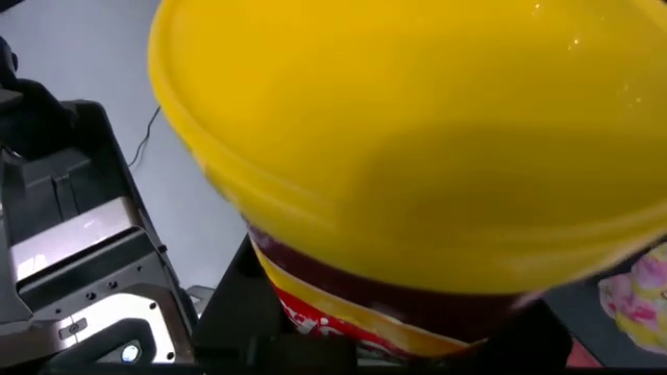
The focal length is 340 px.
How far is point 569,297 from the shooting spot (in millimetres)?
556

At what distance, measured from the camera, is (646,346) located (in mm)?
507

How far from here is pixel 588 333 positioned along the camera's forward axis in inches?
20.99

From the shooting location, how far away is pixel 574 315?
21.47 inches
